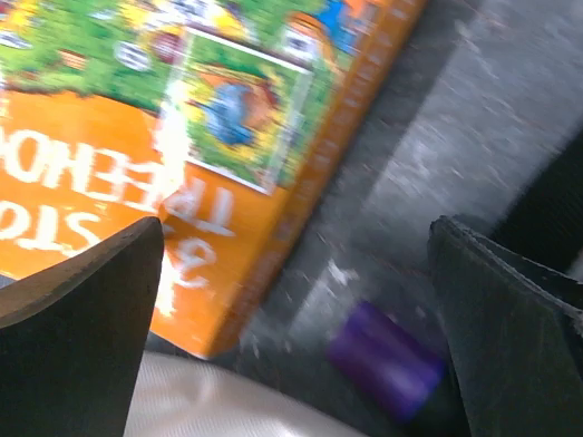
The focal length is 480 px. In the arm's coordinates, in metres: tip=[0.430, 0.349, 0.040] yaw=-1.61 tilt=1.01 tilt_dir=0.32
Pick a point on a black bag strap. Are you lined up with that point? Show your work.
Black bag strap: at (557, 213)
Spot straight below the gripper: (295, 225)
Gap right in the image ≈ 0.072 m
Gap up in the image ≈ 0.005 m
Image right, in the arm's axes = (cos(yaw), sin(yaw)) = (cos(-1.61), sin(-1.61)) = (-0.039, -0.999)
Image up, in the arm's axes = (-sin(yaw), cos(yaw)) = (0.999, -0.039)
Move = gap right · image right + gap up · image up = 0.072 · (-0.039, -0.999) + 0.005 · (0.999, -0.039) = (0.002, -0.072) m
Goal = tip + move = (0.430, 0.349) + (0.002, -0.072) = (0.432, 0.277) m
Distance to move = √(0.002² + (-0.072)²) = 0.072 m
Lined up (within 0.02 m)? 0.072 ≥ 0.02, so no
